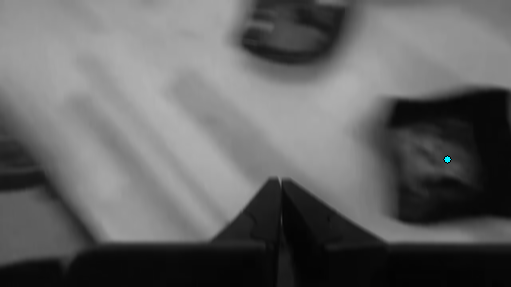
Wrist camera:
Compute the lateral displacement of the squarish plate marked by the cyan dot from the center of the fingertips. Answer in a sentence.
The off-center distance of the squarish plate marked by the cyan dot from the gripper centerline is 0.123 metres to the right.
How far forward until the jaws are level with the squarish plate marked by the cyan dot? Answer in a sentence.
The axial distance from the jaws to the squarish plate marked by the cyan dot is 0.068 metres.
